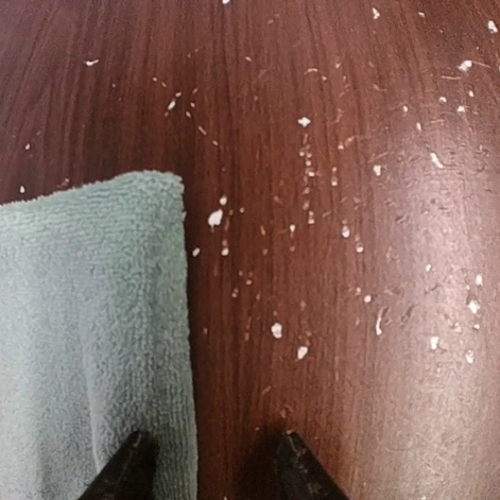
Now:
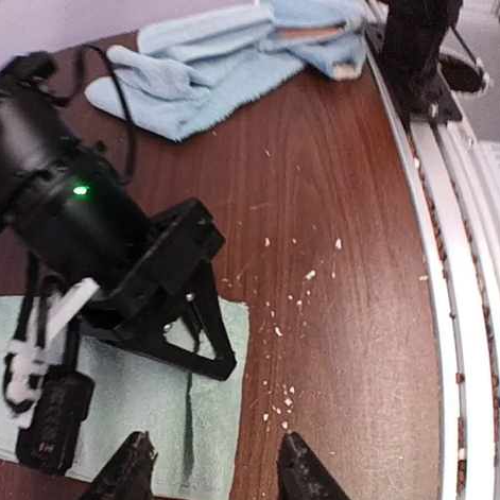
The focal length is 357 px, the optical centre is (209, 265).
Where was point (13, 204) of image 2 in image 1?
out of view
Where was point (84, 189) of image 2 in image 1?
out of view
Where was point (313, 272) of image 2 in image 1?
[468, 61]
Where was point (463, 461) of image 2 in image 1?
out of view
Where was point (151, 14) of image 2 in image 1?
out of view
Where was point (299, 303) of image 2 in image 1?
[461, 109]
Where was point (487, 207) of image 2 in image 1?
out of view
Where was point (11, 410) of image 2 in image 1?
moved
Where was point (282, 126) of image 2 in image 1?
out of view
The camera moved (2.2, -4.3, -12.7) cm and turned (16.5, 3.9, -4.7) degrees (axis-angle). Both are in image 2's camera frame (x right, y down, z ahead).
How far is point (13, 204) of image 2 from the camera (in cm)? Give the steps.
Match in image 1: out of view, so can't triangulate
Depth: about 14.1 cm
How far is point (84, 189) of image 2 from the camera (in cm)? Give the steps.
Match in image 1: out of view, so can't triangulate
Depth: about 14.8 cm
